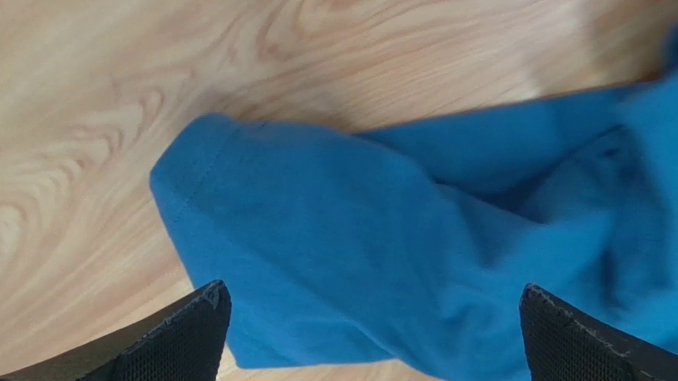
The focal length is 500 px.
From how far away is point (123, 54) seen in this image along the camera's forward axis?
0.234 metres

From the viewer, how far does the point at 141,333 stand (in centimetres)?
10.1

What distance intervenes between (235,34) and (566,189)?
6.39 inches

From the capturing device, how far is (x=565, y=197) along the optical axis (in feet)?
0.710

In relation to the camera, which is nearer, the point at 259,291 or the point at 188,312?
the point at 188,312

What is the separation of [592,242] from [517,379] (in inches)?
3.59

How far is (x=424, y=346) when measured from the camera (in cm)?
24.5

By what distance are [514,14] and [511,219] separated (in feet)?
0.294

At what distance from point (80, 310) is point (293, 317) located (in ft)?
0.450

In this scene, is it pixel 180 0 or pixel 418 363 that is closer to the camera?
pixel 180 0

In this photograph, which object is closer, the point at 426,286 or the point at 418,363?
the point at 426,286

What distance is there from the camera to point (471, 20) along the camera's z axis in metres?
0.221

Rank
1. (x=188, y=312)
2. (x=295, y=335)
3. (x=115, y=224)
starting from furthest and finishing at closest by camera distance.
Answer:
1. (x=115, y=224)
2. (x=295, y=335)
3. (x=188, y=312)

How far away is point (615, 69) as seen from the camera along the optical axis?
22.5cm

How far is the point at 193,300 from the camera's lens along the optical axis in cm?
12.4

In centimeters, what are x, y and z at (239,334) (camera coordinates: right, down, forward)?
(-4.8, 7.0, 24.2)

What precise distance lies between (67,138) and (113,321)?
0.107 meters

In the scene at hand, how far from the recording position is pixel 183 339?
0.370 feet

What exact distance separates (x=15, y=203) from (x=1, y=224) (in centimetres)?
1.6

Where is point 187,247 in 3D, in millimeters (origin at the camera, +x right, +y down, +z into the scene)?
(-65, 25, 219)

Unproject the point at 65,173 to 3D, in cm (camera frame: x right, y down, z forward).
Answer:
(-13.4, -0.8, 25.7)

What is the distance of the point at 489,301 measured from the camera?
0.732ft

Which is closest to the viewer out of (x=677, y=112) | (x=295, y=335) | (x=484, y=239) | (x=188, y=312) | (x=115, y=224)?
(x=188, y=312)
